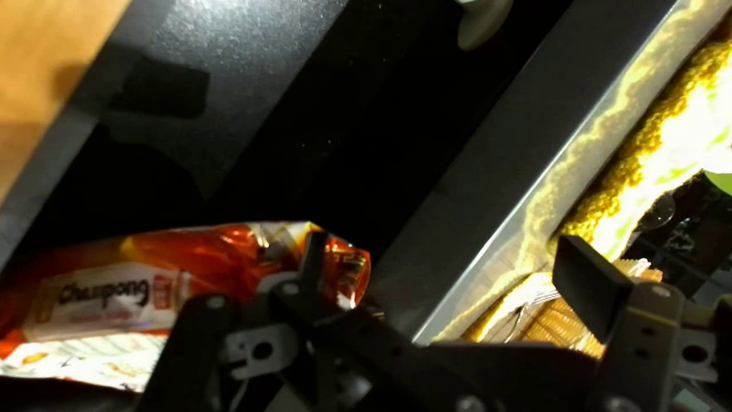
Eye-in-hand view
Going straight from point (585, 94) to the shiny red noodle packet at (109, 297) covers 20.7 cm.
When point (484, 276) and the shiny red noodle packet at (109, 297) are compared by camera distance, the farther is point (484, 276).
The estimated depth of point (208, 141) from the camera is 21.4 cm.
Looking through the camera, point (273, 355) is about 11.4 cm away.
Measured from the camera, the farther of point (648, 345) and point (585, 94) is point (585, 94).
